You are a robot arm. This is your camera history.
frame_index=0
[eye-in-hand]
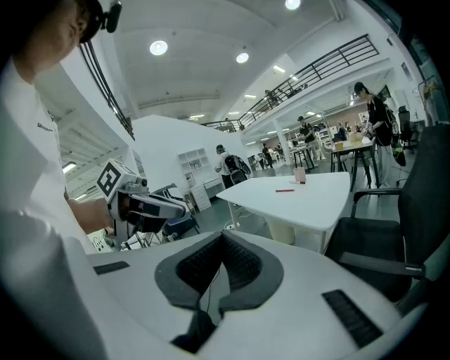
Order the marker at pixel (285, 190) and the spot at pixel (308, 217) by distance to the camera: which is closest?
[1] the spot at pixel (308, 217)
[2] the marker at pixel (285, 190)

[1]

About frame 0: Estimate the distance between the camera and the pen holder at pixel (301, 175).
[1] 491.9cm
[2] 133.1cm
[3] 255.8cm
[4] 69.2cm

[4]

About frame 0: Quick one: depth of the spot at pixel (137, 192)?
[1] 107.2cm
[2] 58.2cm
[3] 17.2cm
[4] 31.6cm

[3]

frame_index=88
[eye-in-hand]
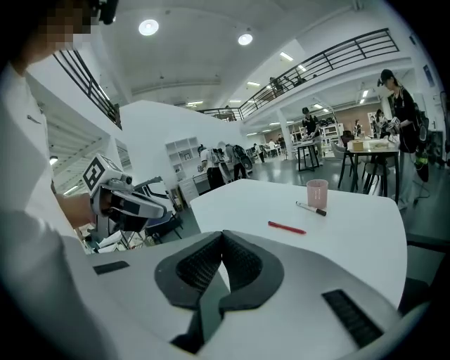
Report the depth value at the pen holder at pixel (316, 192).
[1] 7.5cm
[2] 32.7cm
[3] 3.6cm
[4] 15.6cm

[2]

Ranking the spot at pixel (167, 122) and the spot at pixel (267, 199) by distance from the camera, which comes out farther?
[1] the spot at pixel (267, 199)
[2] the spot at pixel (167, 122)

[2]

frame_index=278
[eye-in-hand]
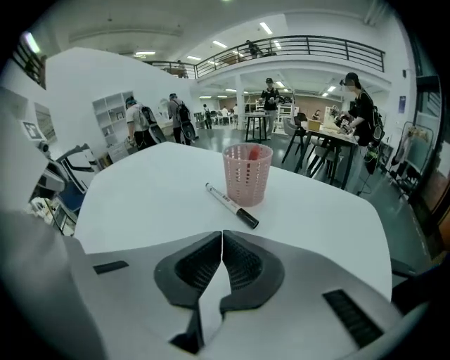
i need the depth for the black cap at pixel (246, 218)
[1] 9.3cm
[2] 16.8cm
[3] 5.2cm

[2]

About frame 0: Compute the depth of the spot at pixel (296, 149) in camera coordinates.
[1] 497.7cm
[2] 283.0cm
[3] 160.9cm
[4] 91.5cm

[2]

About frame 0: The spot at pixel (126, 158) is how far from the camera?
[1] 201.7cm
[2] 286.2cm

[1]

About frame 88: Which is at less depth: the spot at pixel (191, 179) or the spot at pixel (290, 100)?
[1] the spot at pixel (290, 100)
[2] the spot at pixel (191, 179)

[2]

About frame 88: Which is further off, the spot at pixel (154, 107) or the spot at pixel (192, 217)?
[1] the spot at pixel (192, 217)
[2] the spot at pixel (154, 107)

[2]

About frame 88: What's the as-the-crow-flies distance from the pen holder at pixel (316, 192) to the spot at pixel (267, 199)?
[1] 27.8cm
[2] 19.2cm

[1]

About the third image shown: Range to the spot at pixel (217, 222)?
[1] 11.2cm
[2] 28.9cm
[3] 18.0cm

[3]

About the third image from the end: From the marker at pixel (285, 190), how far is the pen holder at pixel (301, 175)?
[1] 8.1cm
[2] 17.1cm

[2]

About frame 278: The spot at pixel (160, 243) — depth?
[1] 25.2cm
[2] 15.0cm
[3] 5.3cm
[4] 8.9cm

[2]

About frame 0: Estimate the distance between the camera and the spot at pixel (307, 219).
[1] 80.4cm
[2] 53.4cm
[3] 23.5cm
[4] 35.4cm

[4]

